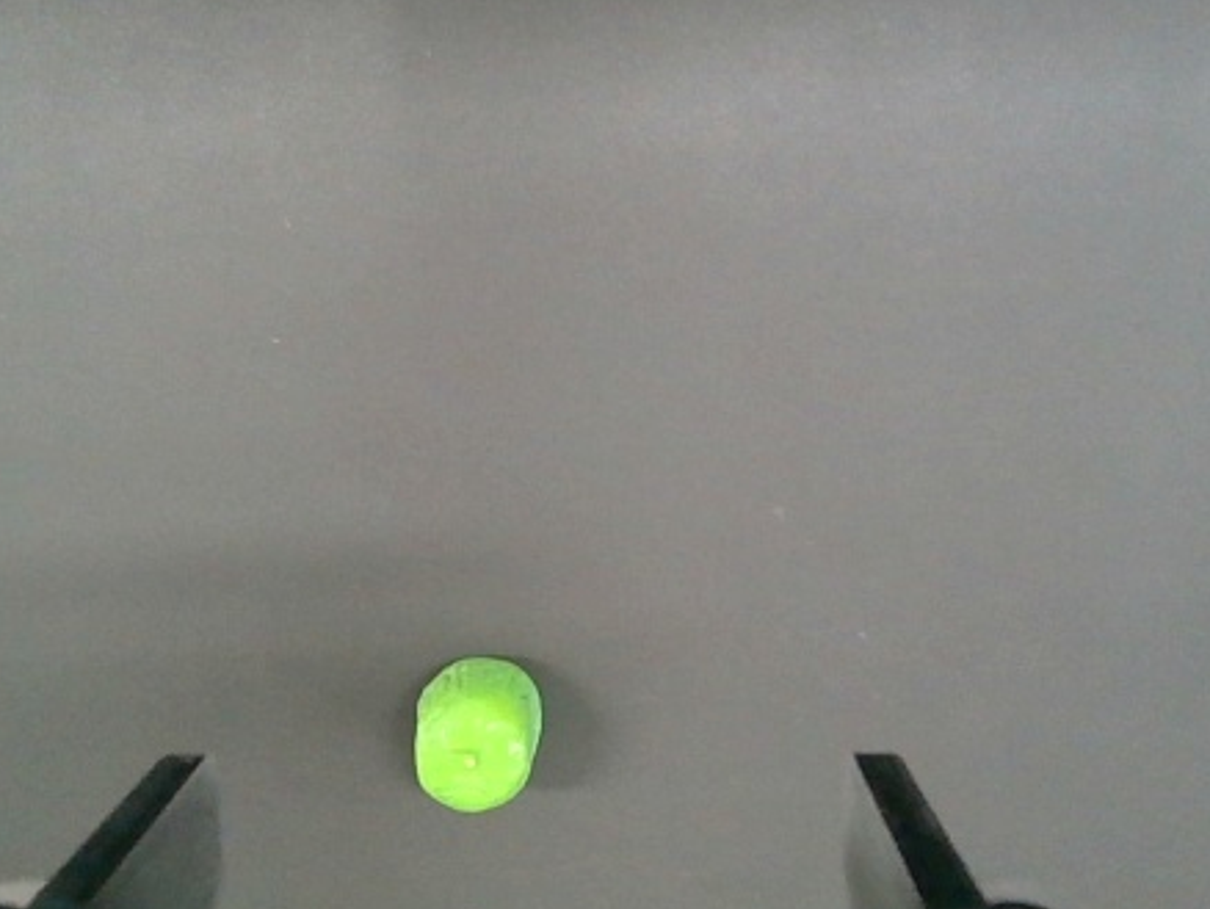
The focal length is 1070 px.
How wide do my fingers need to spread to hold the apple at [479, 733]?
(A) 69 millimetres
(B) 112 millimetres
(A) 69 millimetres
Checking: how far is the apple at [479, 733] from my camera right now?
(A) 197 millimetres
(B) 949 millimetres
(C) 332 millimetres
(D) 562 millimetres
(D) 562 millimetres
